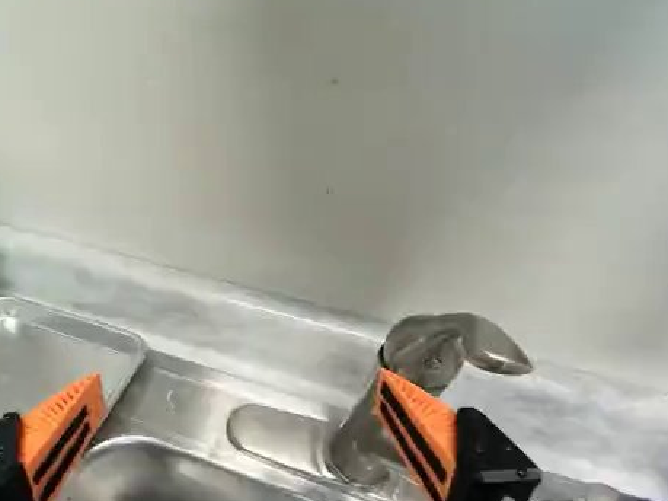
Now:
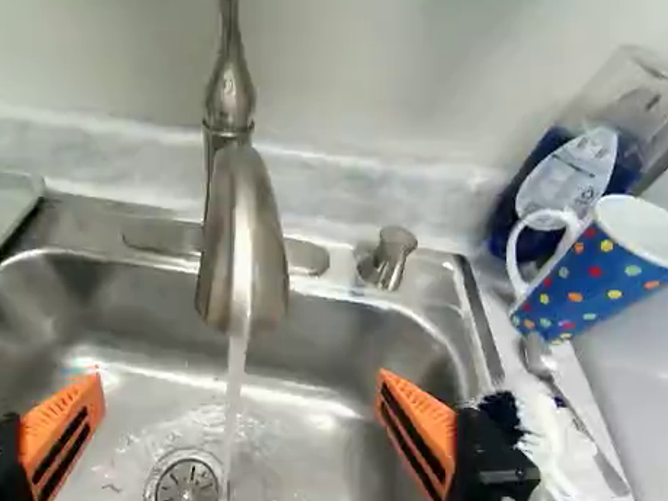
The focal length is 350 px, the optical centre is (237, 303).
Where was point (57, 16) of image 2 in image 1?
[196, 196]
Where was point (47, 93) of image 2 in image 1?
[164, 257]
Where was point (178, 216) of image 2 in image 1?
[290, 403]
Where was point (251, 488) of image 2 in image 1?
out of view
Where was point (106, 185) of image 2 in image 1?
[207, 349]
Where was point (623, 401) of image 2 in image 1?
out of view
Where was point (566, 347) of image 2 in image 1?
out of view
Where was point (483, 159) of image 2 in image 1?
out of view
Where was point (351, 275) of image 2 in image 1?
out of view
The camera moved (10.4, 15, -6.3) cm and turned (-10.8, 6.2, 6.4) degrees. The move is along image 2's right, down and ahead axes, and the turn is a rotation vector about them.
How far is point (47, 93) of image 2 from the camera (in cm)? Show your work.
Same point in image 1: (164, 257)
Lens distortion: small
Without the rotation = (164, 257) rotated by (10.8, -6.2, -6.4) degrees = (110, 196)
Shift in y = 196 - 93 = 103 px
Pixels from centre = 196 - 303 = -107 px
Depth = (focal length * move down - pixels from centre * move ahead) / shift = (350 * 15 - (-107) * (-6.3)) / 103 = (5250 - 674.1) / 103 = 4575.9 / 103 = 44.4 cm
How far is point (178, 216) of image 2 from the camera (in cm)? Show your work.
Same point in image 1: (290, 403)
Lens distortion: small
Without the rotation = (290, 403) rotated by (10.8, -6.2, -6.4) degrees = (257, 330)
Shift in y = 330 - 216 = 114 px
Pixels from centre = 330 - 303 = 27 px
Depth = (focal length * move down - pixels from centre * move ahead) / shift = (350 * 15 - 27 * (-6.3)) / 114 = (5250 - (-170.1)) / 114 = 5420.1 / 114 = 47.5 cm
